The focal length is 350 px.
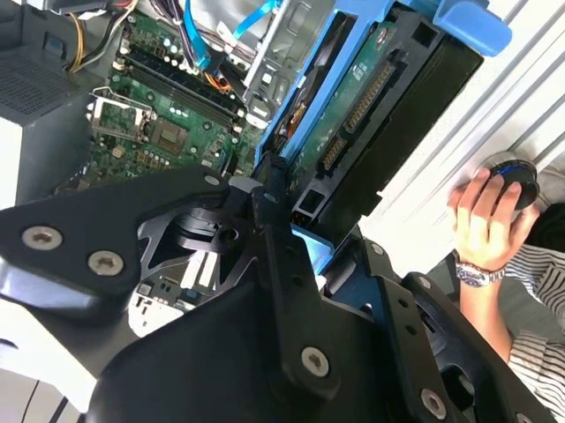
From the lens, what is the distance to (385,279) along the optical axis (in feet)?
0.336

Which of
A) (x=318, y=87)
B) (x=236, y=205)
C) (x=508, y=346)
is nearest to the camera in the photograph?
(x=236, y=205)

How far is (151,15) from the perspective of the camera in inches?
14.74

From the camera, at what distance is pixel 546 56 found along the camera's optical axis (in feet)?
1.254

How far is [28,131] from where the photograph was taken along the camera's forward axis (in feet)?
1.027

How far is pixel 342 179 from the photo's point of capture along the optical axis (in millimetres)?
117

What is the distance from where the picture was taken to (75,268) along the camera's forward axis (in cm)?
6.3

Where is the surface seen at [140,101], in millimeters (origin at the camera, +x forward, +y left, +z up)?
(424, 170, 132)

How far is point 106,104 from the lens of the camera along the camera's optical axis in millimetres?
418

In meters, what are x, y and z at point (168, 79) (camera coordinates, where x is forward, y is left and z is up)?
(0.398, 0.129, 0.149)

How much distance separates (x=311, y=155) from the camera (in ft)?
0.421

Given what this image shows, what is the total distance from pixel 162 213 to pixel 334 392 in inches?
2.26

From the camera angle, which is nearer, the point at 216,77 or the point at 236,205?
the point at 236,205

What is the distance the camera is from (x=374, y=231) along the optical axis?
538mm

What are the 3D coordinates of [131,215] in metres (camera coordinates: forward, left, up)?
(0.080, 0.034, -0.001)

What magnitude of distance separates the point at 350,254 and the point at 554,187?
77.5 cm

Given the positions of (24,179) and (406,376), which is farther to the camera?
(24,179)

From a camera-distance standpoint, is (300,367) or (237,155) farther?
(237,155)

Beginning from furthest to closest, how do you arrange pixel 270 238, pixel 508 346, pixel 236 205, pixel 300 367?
1. pixel 508 346
2. pixel 236 205
3. pixel 270 238
4. pixel 300 367

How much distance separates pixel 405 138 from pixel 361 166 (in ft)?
0.052

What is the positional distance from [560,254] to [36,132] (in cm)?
87.3

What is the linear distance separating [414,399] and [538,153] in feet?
1.641

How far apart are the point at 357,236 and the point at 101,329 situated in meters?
0.092
